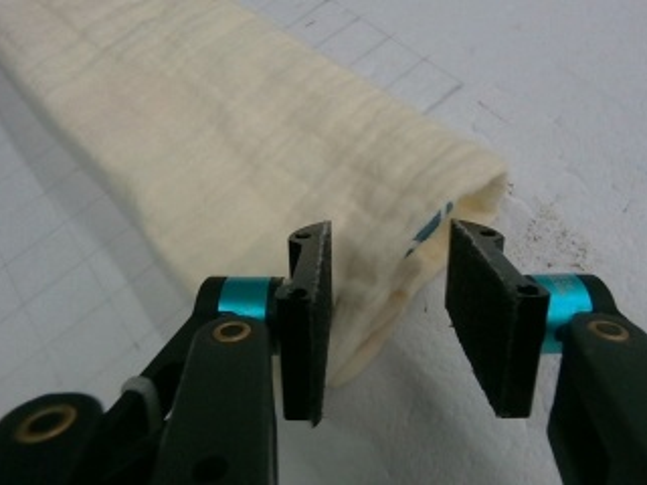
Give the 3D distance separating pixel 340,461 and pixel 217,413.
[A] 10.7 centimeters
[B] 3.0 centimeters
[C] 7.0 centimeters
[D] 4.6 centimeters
[C]
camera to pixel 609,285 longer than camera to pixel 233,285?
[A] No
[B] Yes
[B]
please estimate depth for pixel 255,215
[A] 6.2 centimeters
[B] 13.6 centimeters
[B]
